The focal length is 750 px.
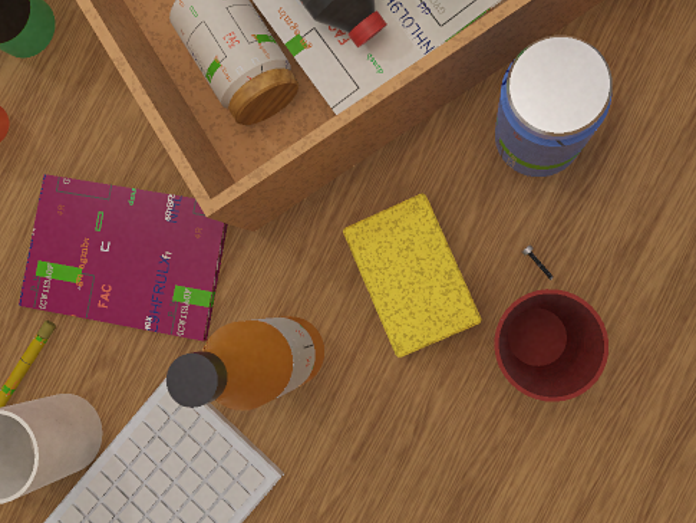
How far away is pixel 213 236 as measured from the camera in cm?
65.4

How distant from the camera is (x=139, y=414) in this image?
65.2 centimetres

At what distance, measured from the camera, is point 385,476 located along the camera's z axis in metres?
0.63

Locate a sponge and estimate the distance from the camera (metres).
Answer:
(411, 275), 0.607 metres

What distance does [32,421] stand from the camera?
585mm

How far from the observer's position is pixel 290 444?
64.4 centimetres

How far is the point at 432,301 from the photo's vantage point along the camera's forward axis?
1.978ft

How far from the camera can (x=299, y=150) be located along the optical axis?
1.743 ft

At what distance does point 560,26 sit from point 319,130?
238 mm

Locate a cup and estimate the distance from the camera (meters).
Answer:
[551,345], 0.609 meters

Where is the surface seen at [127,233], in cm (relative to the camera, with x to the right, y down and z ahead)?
(-19.6, -2.5, 66.6)

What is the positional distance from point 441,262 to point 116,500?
0.34 m

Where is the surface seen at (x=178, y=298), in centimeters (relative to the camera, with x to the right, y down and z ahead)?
(-14.7, 3.2, 65.6)

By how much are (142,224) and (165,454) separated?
0.20 meters

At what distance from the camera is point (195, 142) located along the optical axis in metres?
0.61
